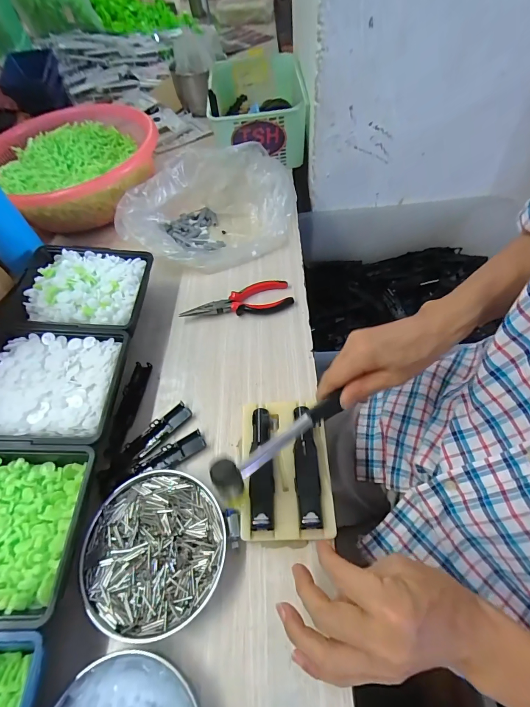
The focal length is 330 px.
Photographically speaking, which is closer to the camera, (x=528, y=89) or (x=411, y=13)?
(x=411, y=13)

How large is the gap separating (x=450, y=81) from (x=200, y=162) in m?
0.414

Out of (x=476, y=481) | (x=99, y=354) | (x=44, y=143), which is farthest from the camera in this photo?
(x=44, y=143)

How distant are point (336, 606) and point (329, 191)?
2.179 ft

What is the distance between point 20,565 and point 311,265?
2.291ft

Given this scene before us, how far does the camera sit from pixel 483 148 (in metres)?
0.601

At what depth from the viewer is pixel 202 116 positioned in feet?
2.826

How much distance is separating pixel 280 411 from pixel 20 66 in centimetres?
116.7

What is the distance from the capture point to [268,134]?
0.628 metres

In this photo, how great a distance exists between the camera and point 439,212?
0.705 m

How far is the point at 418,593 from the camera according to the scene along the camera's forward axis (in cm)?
23.7

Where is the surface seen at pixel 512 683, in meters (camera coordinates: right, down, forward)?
(0.167, 0.223, 0.226)

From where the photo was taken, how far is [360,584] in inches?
9.46

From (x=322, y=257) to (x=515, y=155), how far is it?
38.6 cm

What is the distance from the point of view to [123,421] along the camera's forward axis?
0.405 m

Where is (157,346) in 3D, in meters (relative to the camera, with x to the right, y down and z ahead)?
(-0.151, -0.010, 0.469)

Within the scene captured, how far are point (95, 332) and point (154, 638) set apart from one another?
0.318 m

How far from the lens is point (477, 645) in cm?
23.3

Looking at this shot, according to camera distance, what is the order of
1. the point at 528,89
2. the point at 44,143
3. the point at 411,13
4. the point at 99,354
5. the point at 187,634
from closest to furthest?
1. the point at 187,634
2. the point at 99,354
3. the point at 411,13
4. the point at 528,89
5. the point at 44,143

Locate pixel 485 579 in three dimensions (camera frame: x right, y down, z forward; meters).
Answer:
(0.212, 0.218, 0.323)

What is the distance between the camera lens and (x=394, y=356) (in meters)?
0.313

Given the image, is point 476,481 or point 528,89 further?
point 528,89
